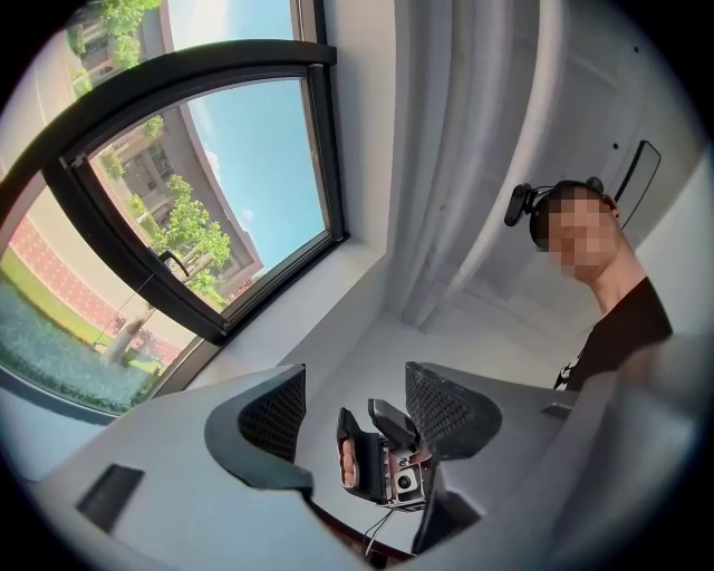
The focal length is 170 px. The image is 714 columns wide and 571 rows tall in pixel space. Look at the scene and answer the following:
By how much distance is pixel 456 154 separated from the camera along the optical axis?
45.5 cm

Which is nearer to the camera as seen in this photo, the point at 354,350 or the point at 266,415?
the point at 266,415

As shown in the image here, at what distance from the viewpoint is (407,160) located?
0.581 metres

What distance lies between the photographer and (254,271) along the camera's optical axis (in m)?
0.686

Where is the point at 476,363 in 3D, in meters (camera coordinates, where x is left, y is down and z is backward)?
(-1.149, 0.750, -1.311)

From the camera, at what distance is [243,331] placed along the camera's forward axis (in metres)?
0.622

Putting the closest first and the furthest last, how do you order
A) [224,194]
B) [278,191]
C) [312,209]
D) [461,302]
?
[224,194] < [278,191] < [312,209] < [461,302]

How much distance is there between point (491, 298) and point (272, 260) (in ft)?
7.677

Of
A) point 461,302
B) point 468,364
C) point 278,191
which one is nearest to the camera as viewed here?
point 278,191

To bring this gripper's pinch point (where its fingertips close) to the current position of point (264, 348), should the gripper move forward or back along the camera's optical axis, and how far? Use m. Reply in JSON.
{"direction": "forward", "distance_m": 0.470}

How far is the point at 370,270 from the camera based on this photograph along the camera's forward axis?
0.812m

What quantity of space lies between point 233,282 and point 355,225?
2.027ft

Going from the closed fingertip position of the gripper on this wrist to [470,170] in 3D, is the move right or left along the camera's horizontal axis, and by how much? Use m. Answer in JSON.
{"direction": "right", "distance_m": 0.394}

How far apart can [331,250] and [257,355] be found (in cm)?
60.3

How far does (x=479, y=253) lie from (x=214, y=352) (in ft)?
4.013

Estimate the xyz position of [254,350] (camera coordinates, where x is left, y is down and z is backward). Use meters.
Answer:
(0.390, 0.259, -0.574)

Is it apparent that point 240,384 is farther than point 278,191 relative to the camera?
No

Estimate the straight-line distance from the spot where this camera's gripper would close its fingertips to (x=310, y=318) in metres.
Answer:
0.579

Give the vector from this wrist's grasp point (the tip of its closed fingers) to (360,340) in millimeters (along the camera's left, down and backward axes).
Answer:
(-42, 474, -1411)

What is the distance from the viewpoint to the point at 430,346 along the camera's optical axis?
1.459m

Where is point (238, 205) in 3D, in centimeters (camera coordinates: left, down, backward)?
(41.1, -27.5, -49.1)

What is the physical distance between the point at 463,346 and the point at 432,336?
1.100ft

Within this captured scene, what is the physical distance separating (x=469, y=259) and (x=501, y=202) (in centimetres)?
30.8

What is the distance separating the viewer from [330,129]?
47.4 centimetres

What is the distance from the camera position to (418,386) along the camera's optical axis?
9.1 centimetres

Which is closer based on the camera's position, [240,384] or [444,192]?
[240,384]

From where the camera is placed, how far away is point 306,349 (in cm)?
67.9
